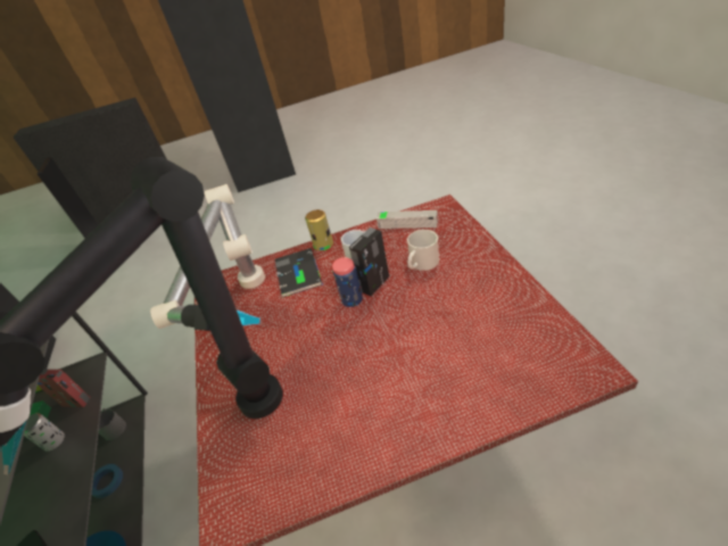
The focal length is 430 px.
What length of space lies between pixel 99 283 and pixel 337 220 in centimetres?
205.1

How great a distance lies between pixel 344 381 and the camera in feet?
3.333

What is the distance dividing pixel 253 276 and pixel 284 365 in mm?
347

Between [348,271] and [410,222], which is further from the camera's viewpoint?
[410,222]

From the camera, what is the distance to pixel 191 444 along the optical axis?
1.662 metres

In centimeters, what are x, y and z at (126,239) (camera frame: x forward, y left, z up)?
(63.1, 34.5, 4.9)

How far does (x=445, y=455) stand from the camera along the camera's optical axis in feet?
2.778

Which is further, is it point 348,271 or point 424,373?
point 348,271

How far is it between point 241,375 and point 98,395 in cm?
96.4

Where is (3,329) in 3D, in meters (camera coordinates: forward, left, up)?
(0.580, 0.482, -0.075)

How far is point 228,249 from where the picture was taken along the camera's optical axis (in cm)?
123.5

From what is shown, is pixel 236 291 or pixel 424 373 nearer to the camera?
pixel 424 373

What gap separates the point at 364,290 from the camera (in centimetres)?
121.2

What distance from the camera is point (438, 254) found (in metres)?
1.253

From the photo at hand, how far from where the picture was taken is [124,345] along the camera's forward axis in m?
2.138

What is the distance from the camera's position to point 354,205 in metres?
2.735

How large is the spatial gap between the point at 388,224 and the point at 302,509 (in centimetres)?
88.1
